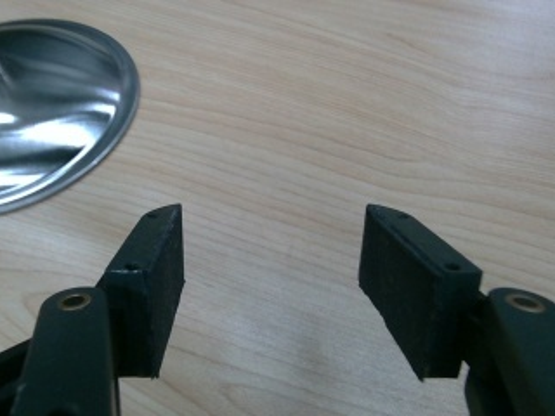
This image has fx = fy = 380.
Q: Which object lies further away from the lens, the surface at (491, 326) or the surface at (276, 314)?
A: surface at (276, 314)
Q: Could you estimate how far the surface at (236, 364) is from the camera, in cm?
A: 14.0
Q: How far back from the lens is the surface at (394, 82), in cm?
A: 22.2
